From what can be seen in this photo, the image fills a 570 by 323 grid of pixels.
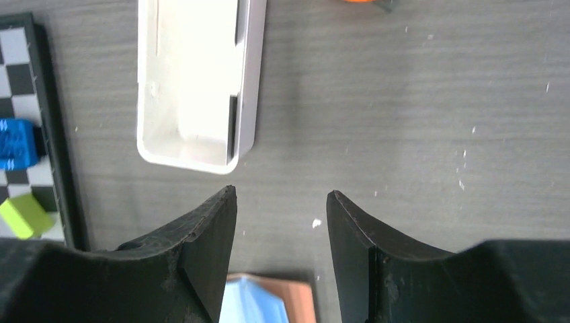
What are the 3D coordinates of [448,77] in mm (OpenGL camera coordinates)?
(145, 76, -257)

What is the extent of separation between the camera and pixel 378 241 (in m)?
0.080

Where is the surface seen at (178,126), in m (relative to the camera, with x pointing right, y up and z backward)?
(-0.117, 0.039, -0.312)

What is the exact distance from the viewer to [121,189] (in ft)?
1.153

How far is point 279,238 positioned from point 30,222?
0.968ft

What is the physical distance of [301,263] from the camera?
31.9 cm

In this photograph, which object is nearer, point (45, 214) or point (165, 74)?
point (165, 74)

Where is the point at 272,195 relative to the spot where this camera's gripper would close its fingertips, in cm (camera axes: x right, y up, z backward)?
(-1.2, -1.8, -16.2)

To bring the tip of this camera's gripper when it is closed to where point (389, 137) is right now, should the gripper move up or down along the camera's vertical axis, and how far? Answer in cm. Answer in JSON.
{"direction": "up", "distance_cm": 4.1}

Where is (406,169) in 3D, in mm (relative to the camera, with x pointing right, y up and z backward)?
(115, -6, -278)

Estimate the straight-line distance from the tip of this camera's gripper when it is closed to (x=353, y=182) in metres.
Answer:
0.158

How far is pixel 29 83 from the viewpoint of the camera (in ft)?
1.075

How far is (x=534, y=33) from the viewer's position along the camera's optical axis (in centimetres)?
23.9

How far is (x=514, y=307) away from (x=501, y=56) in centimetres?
28.7

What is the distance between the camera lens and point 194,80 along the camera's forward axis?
0.302 metres

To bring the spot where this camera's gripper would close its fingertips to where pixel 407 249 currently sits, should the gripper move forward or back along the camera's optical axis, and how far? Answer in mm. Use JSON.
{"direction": "back", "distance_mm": 78}

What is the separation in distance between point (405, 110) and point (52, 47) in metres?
0.399

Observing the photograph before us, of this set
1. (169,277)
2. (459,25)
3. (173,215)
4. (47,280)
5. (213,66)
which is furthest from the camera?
(173,215)

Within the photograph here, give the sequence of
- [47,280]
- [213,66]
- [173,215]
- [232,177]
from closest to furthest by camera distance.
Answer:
1. [47,280]
2. [213,66]
3. [232,177]
4. [173,215]

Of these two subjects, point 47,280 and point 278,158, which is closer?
point 47,280

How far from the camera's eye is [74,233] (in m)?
0.362

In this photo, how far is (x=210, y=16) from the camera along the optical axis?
0.938 feet

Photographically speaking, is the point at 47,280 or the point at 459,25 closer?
the point at 47,280

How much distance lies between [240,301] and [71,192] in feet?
0.822

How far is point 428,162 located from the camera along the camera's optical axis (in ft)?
0.896

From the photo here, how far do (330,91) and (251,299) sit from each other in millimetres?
238

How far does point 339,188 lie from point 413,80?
12.2cm
